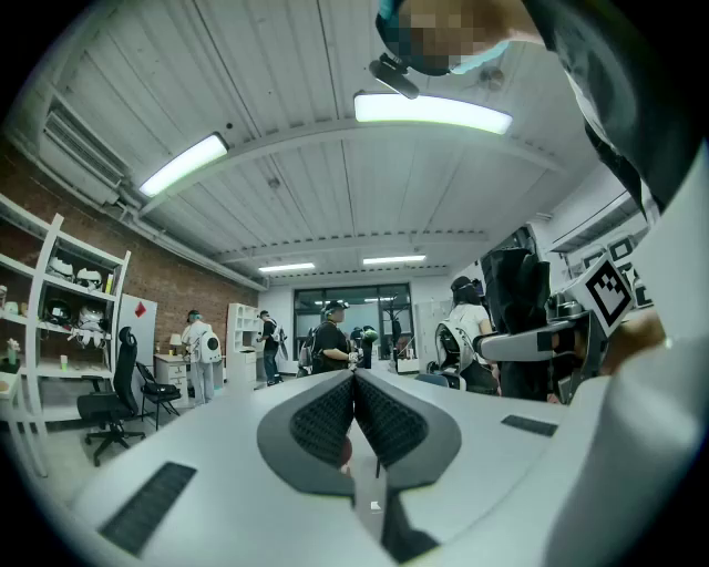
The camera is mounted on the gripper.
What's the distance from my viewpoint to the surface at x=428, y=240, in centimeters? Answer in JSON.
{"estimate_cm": 298.2}
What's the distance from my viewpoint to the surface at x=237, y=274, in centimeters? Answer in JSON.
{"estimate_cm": 353.6}
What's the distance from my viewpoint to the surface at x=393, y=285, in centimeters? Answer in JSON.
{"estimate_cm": 501.2}
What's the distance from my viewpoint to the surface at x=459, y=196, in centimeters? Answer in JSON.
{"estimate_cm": 205.8}
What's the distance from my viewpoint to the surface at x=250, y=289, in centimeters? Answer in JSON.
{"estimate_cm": 468.4}
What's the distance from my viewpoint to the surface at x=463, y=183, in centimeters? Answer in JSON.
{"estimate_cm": 181.1}
